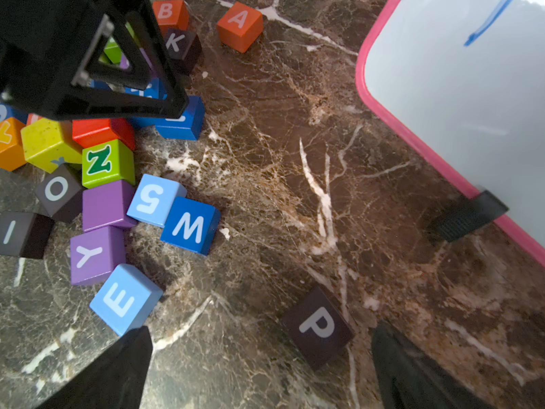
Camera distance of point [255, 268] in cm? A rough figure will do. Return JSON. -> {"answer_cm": 15}
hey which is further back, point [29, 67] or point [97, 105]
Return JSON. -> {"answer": "point [97, 105]"}
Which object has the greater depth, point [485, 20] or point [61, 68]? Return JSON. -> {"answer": "point [485, 20]"}
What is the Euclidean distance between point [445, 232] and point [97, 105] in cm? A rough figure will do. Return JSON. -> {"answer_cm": 20}
